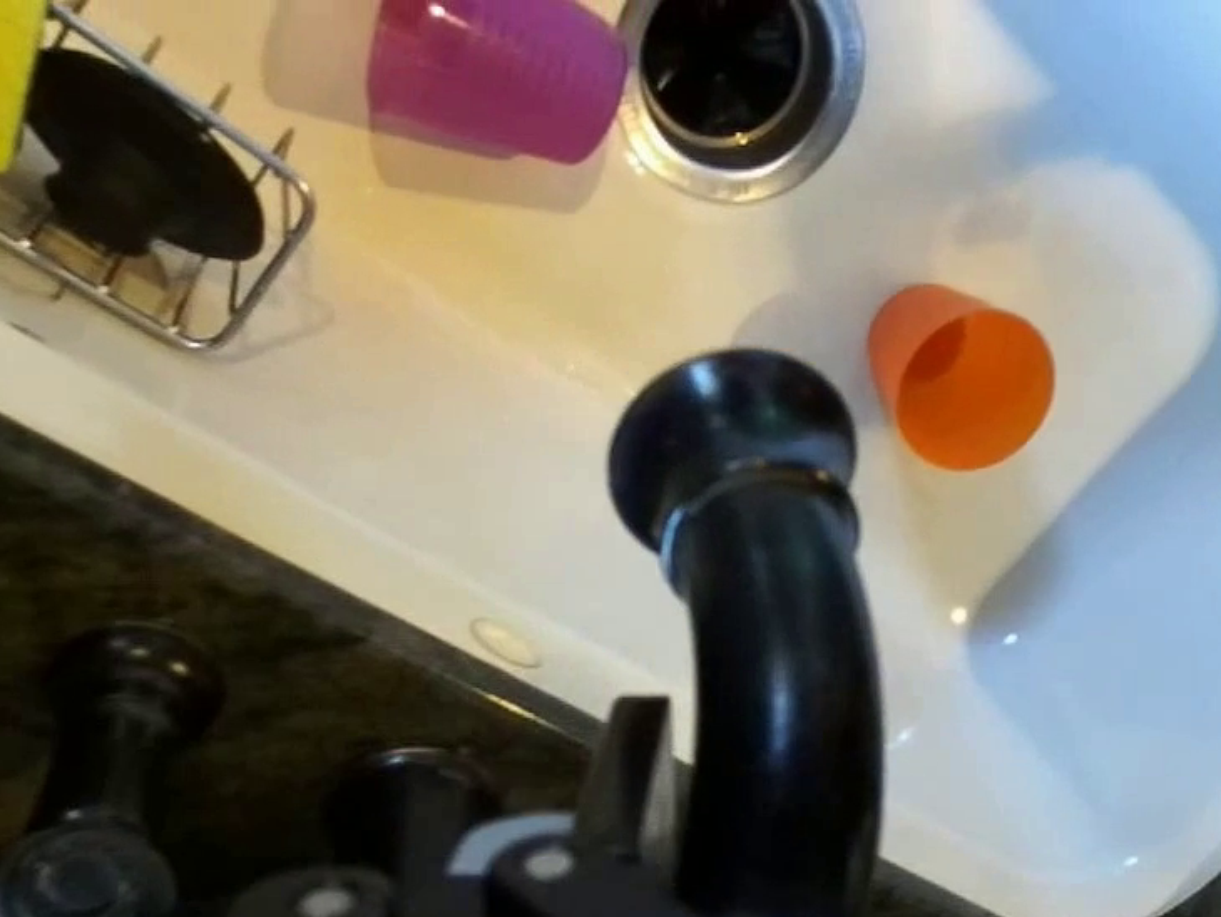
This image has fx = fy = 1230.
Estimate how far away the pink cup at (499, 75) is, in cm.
46.6
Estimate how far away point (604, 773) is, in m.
0.133
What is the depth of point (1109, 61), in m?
0.554
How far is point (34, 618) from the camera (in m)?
0.356
